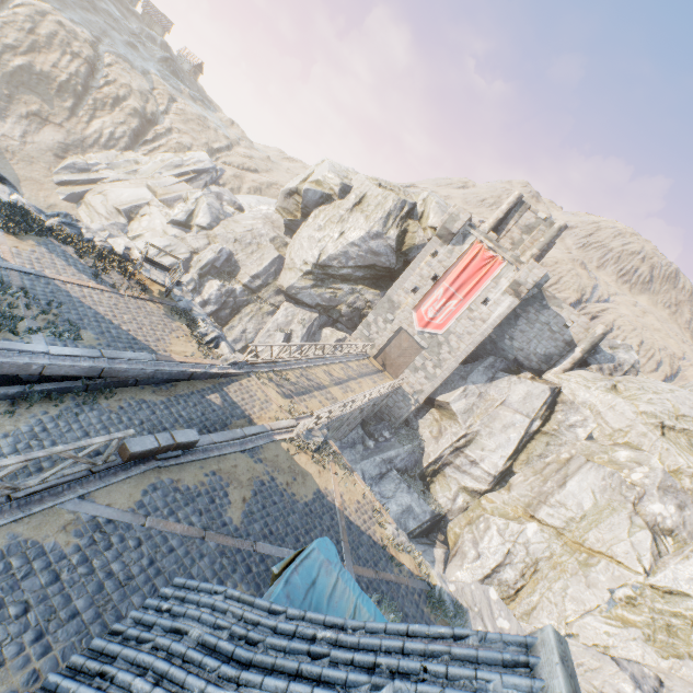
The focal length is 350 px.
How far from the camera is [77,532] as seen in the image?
22.8 feet

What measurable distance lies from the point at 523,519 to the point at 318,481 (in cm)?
1604

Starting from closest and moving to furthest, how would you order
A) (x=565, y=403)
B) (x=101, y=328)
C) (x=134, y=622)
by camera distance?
1. (x=134, y=622)
2. (x=101, y=328)
3. (x=565, y=403)

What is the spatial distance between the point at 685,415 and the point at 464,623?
76.4 ft

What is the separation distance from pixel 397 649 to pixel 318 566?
12.0 feet

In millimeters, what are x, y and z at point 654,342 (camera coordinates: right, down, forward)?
(48257, -747, 54958)

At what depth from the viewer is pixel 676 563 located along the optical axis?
1651 cm

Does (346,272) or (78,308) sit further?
(346,272)

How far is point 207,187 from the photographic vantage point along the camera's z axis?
4150 cm

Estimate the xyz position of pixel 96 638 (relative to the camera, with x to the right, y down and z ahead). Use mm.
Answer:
(-2349, 2744, 3302)

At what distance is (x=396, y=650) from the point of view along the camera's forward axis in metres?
2.87

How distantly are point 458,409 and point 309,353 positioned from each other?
14.9m

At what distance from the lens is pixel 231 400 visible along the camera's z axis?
556 inches

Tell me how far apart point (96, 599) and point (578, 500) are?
24.0 m

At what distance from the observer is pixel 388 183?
38.4 m

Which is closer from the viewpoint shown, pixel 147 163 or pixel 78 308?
pixel 78 308

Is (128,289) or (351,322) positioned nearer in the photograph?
(128,289)

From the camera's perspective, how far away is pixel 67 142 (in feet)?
128

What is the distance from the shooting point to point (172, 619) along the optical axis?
11.5 feet

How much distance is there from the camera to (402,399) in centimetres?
3173

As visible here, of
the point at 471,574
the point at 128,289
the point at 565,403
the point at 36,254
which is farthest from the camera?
the point at 565,403

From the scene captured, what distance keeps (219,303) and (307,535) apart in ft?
90.1

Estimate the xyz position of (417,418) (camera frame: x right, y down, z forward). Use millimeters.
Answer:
(6363, 6450, 31449)
